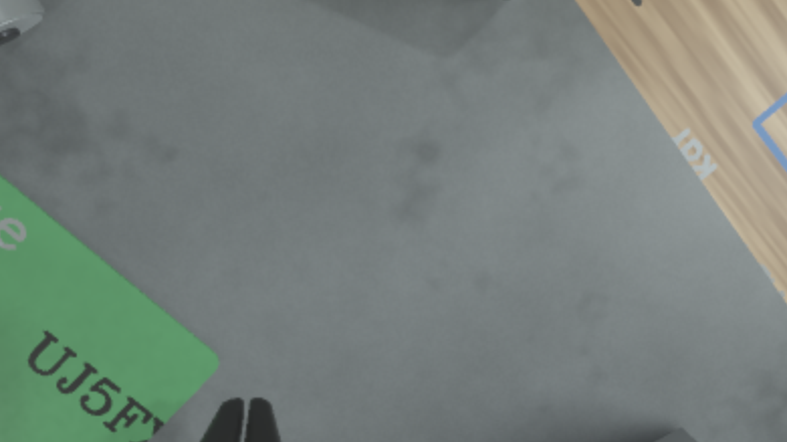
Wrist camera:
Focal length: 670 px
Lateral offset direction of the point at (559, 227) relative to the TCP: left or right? right
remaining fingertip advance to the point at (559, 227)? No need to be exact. 4cm
